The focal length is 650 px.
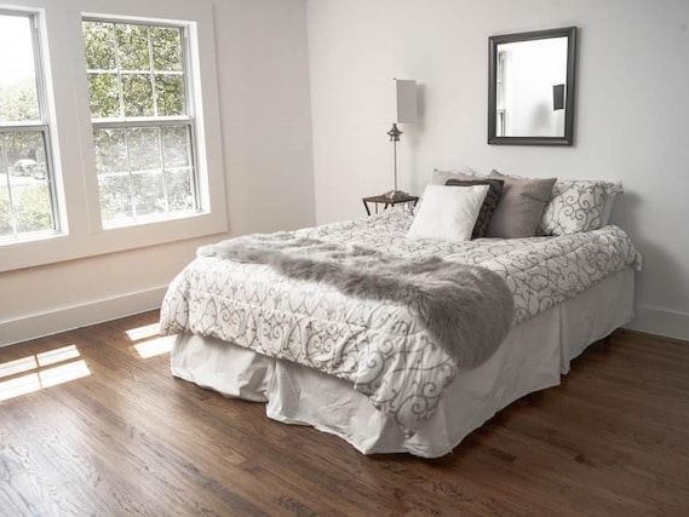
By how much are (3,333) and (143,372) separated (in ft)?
3.83

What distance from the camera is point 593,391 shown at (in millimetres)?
3126

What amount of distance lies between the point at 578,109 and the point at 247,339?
250cm

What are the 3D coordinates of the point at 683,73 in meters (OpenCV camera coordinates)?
(1.86, -1.01, 3.56)

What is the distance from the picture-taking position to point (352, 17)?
203 inches

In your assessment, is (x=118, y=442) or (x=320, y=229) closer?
(x=118, y=442)

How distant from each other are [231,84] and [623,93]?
2.83 metres

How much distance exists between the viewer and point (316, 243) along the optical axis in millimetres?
3489

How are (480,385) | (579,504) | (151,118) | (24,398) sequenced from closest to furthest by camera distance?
(579,504) < (480,385) < (24,398) < (151,118)

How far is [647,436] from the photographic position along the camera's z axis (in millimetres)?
2687

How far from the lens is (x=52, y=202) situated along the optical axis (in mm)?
4289

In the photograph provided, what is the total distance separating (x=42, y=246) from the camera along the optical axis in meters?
4.16

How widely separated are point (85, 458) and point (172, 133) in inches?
111

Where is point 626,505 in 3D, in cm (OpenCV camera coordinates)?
(97, 85, 222)

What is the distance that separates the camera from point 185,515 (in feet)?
7.40

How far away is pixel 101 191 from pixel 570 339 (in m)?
3.22

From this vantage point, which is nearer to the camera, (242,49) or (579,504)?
(579,504)

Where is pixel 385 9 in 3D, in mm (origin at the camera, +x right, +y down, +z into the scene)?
(312, -1896, 4921)

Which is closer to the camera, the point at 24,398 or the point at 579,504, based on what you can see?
the point at 579,504

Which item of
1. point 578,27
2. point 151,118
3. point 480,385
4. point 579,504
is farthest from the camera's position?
point 151,118

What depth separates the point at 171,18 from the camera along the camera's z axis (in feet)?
15.1

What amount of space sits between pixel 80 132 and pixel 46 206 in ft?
1.77

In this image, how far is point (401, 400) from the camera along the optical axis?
94.2 inches
